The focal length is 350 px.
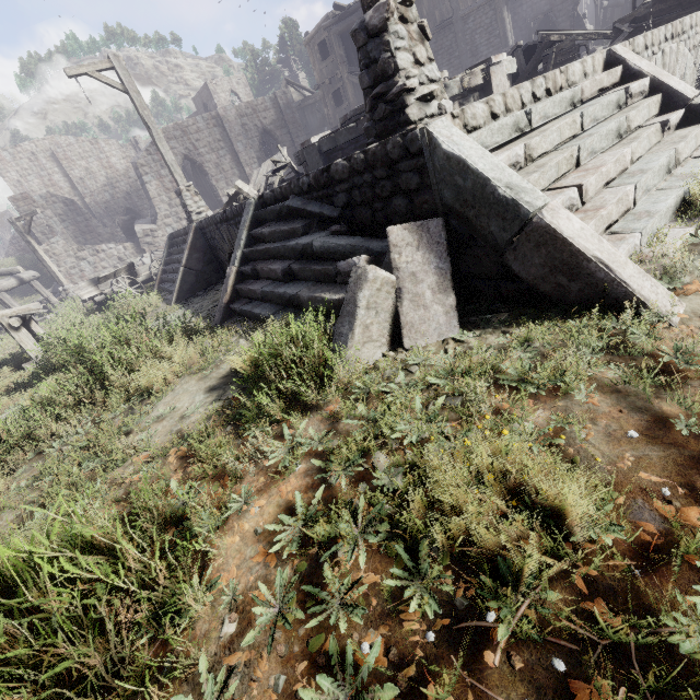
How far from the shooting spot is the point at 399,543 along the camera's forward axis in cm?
162

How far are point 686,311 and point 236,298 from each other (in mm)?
5589

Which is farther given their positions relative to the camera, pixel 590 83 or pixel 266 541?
pixel 590 83

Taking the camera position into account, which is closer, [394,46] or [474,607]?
[474,607]

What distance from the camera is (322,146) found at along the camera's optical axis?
8.36m

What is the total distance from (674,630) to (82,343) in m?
6.40

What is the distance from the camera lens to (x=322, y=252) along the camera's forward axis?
4.01 m

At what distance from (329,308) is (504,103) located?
2.73 m

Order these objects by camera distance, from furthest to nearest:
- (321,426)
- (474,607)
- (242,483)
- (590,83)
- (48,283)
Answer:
(48,283)
(590,83)
(321,426)
(242,483)
(474,607)

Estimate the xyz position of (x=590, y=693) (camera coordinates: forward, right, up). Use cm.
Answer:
(106, 73, -105)

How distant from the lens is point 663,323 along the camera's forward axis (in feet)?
7.88

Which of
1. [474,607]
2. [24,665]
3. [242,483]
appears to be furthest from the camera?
[242,483]

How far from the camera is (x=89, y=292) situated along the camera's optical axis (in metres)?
13.4

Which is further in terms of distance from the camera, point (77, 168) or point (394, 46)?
point (77, 168)

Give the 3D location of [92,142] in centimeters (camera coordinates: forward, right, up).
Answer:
(3666, -2698, 2171)

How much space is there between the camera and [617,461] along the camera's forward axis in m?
1.64

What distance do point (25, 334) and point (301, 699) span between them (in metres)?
10.9

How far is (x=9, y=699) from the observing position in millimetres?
1360

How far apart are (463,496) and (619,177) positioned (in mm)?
3823

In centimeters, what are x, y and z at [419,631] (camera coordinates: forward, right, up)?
(135, 27, -108)

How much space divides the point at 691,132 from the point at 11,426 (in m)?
8.61

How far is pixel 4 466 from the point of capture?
12.4ft

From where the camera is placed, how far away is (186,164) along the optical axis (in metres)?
36.2
